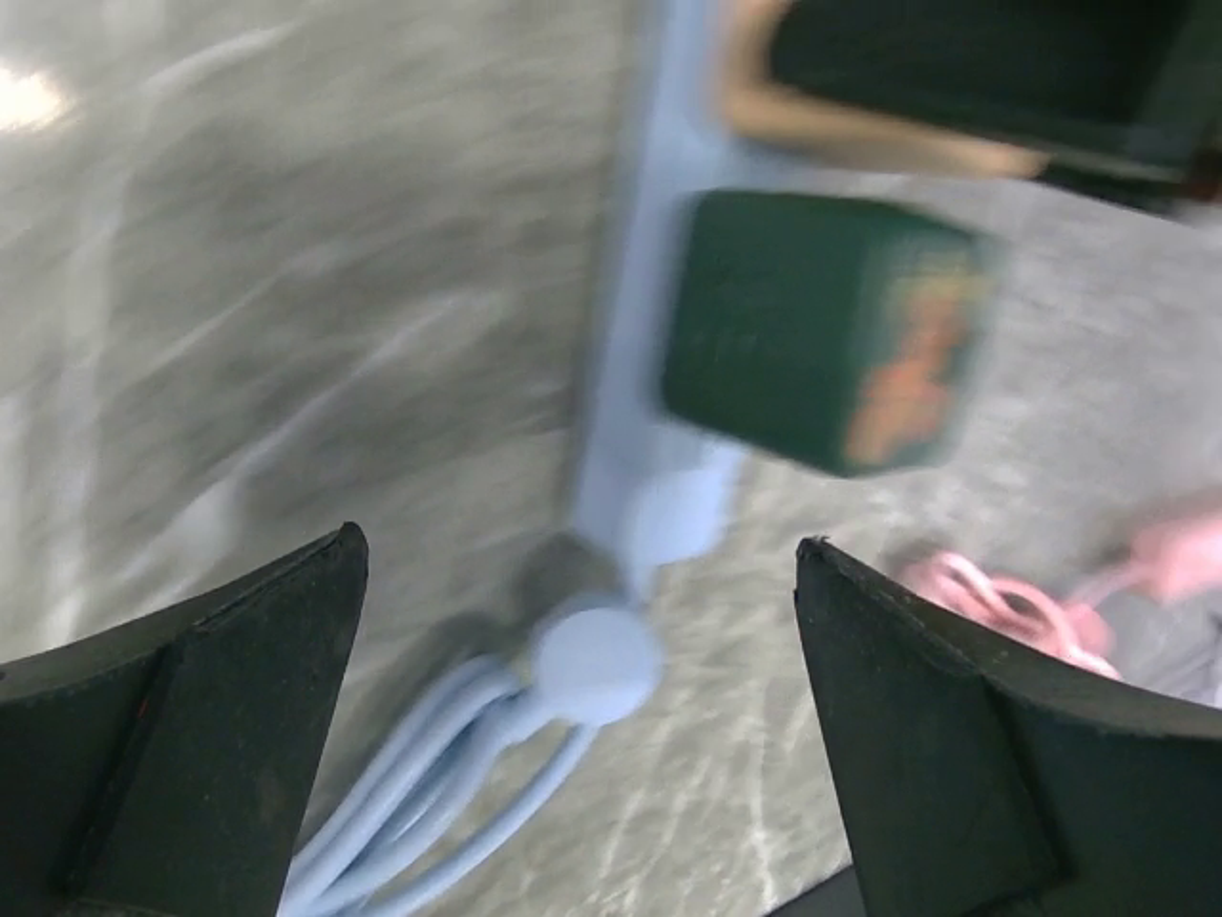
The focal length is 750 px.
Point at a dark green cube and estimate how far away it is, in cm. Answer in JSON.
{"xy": [829, 323], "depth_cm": 14.7}
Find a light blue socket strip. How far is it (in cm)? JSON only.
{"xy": [655, 476], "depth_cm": 20.5}
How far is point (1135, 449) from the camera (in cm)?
43.2
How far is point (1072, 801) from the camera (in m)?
0.061
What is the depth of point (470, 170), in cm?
18.5
